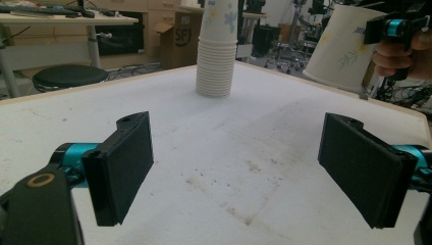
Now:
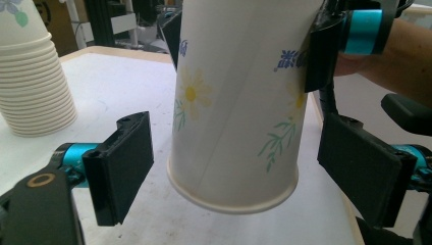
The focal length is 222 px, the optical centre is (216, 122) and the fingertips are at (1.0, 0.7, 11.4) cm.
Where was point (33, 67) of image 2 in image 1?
[222, 56]
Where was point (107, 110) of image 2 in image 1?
[248, 95]
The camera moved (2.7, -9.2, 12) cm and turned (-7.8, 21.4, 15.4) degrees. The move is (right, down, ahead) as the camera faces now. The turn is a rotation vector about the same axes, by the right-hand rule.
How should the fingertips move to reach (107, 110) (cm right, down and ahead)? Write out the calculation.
Same point in image 1: (248, 95)
Lens distortion: small
Without the rotation = (248, 95) rotated by (7.8, -21.4, -15.4) degrees = (151, 66)
Shift in x = 151 - 107 = 44 px
Pixels from centre = 151 - 216 = -65 px
Depth = (focal length × move right - pixels from centre × move ahead) / shift = (222 × 2.7 - (-65) × 12) / 44 = (599.4 - (-780)) / 44 = 1379.4 / 44 = 31.4 cm
Right of the camera = (x - centre x) × depth / focal length = (107 - 216) × 31.4 / 222 = -15.4 cm
Down from the camera = (y - centre y) × depth / focal length = (110 - 122) × 31.4 / 222 = -1.7 cm
From the fingertips = (right, down, depth) - fingertips = (-15.4, -1.7, 31.4) - (1.0, 0.7, 11.4) = (-16.4, -2.4, 20.0) cm
Would the fingertips close on that exact spot? no
